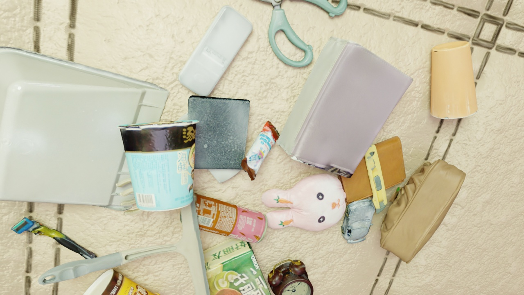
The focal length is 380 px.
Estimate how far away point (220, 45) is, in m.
0.556
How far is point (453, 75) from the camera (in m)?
0.629
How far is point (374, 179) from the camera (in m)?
0.694
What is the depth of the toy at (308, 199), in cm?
70.2
